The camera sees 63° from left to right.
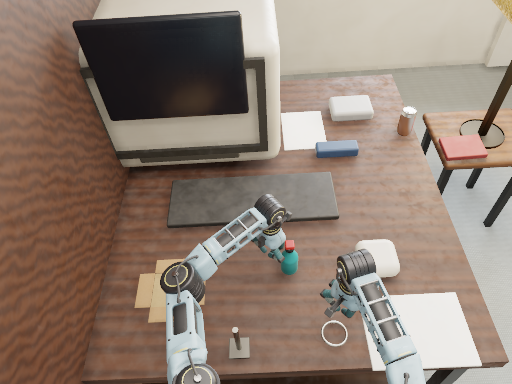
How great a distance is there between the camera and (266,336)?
1.233 m

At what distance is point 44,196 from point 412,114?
135.0 centimetres

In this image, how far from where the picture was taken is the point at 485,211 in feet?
7.826

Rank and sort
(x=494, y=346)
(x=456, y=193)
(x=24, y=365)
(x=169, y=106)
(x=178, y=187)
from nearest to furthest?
(x=24, y=365) < (x=494, y=346) < (x=169, y=106) < (x=178, y=187) < (x=456, y=193)

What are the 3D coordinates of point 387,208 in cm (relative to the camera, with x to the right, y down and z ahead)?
(47.8, 6.0, 151.4)

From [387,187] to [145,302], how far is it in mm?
960

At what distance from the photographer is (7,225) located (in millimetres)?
882

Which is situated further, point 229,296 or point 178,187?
point 178,187

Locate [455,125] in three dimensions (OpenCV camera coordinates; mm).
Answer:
(979, -326, 2043)

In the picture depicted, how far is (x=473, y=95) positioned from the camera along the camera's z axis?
3.059 meters

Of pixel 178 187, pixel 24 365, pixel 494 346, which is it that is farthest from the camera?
pixel 178 187

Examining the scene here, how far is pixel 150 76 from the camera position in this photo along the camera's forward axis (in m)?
1.300

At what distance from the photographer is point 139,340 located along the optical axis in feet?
4.083

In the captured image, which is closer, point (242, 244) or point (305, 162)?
point (242, 244)

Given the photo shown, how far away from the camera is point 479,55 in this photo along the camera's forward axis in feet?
10.682

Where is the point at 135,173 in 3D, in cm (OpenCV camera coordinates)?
(-48.9, -7.5, 169.1)

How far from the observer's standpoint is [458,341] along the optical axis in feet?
3.898

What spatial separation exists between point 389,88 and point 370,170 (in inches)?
21.72

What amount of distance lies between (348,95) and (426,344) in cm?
117.0

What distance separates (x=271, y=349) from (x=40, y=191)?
0.757m

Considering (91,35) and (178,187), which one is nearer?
(91,35)

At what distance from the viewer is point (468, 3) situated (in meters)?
2.936

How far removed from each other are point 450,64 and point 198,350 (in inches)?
127.66
